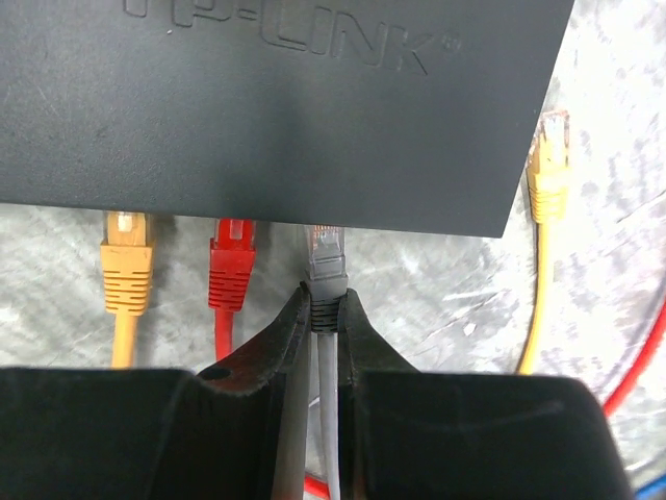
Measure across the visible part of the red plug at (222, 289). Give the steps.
True span ≈ 1.1 cm
Opposite edges: (210, 289), (246, 290)
Apparent span = sqrt((246 - 210)^2 + (290 - 289)^2) = 36 px
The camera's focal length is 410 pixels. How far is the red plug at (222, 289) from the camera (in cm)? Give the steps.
Depth = focal length * true span / apparent span = 410 * 1.1 / 36 = 12.5 cm
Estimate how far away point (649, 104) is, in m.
0.167
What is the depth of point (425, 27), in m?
0.105
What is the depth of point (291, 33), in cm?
9.7
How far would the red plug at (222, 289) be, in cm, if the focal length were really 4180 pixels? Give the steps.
Depth = focal length * true span / apparent span = 4180 * 1.1 / 36 = 127.7 cm
